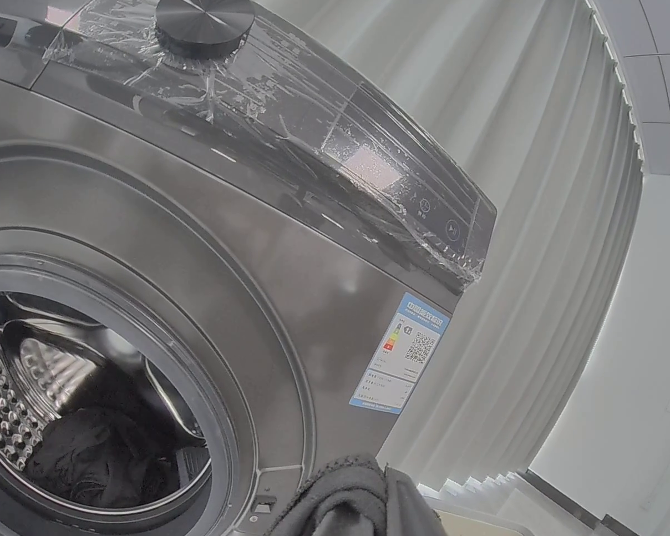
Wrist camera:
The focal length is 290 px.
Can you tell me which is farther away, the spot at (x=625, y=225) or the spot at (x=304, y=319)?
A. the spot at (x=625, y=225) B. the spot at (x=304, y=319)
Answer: A.
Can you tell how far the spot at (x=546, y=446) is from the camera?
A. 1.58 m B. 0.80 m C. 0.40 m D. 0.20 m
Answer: A.
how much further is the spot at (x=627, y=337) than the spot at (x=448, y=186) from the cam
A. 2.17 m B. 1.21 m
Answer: B.
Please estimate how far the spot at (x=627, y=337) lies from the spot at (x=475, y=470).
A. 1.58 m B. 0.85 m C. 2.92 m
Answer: A.
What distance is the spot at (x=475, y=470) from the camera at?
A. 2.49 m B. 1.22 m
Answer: B.
